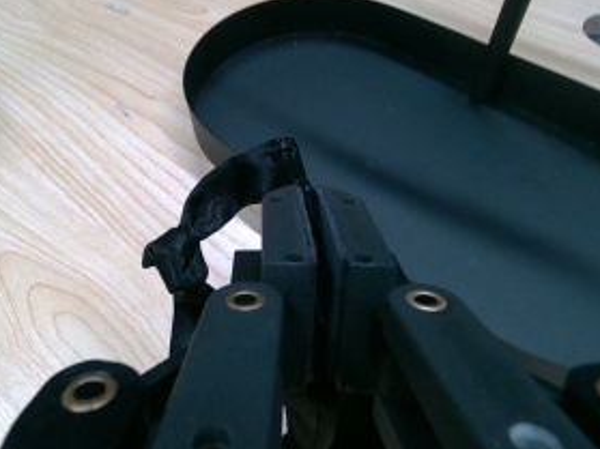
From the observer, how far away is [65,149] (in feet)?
0.89

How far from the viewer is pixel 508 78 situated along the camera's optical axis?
0.887 feet

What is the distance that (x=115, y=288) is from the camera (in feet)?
0.71

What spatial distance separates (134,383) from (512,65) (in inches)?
10.66

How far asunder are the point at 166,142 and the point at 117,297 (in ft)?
0.33

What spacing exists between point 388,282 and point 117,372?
0.04 meters

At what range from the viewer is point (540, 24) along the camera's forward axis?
1.107 ft

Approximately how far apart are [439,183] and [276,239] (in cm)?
18.2

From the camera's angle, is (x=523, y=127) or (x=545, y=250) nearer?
(x=545, y=250)

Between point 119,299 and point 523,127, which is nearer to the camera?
point 119,299

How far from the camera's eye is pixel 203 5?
35.9 centimetres

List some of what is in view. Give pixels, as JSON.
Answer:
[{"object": "black ribbon", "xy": [216, 213]}]

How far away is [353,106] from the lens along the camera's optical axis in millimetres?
285

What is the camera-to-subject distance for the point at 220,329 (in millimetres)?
66

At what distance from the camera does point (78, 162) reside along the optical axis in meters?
0.27

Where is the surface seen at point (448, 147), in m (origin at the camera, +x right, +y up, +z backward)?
(0.082, 0.043, -0.265)

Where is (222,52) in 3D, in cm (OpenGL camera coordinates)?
(-5.2, 11.4, -30.4)

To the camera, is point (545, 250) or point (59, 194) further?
point (59, 194)
